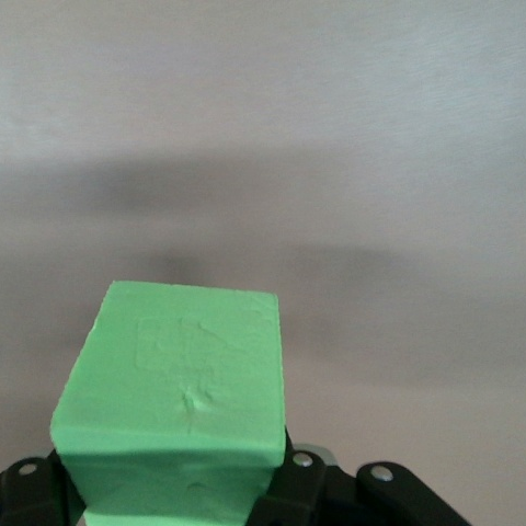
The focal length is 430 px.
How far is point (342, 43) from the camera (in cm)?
20.2
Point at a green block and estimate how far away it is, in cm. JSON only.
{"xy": [168, 426], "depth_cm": 10.2}
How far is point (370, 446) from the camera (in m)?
0.262
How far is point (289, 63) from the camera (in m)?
0.208
